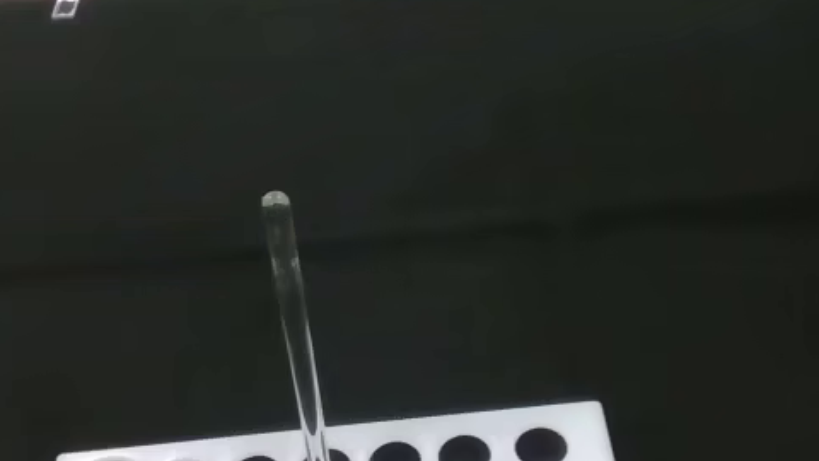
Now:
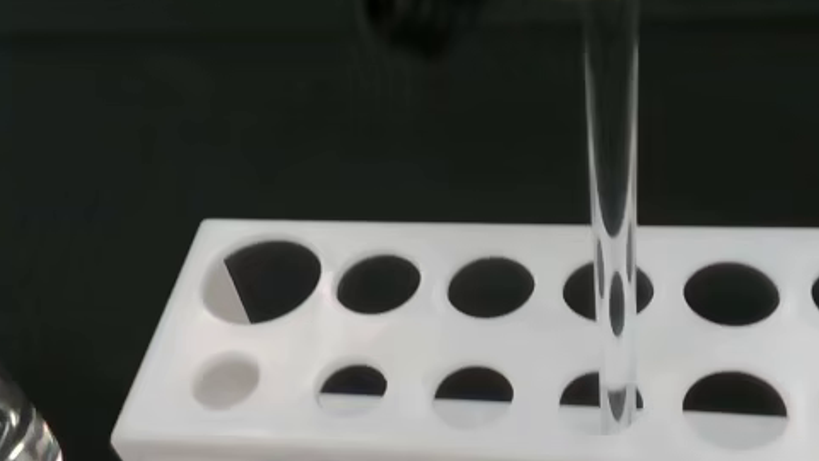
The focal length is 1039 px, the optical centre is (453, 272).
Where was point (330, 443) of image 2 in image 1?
out of view
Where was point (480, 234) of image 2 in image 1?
[244, 442]
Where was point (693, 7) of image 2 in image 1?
[385, 219]
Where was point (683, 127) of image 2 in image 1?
[383, 314]
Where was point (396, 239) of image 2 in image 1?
[191, 452]
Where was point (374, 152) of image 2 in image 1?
[163, 356]
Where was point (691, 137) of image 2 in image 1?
[389, 322]
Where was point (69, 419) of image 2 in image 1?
out of view
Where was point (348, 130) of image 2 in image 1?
[141, 340]
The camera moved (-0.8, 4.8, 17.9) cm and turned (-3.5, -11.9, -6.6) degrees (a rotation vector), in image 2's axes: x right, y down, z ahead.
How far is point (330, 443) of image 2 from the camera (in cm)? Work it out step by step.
Same point in image 1: out of view, so can't triangulate
Depth by eye ≈ 22.9 cm
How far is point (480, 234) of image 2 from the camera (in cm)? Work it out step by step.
Same point in image 1: (244, 442)
Lens distortion: small
Without the rotation = (244, 442) rotated by (3.5, 11.9, 6.6) degrees = (449, 362)
Disparity in y = 362 − 234 = 128 px
Pixels from centre = 362 − 272 = 90 px
Depth = (focal length × move down − pixels from centre × move ahead) / disparity = (1039 × 4.8 − 90 × 17.9) / 128 = (4987.2 − 1611) / 128 = 3376.2 / 128 = 26.4 cm
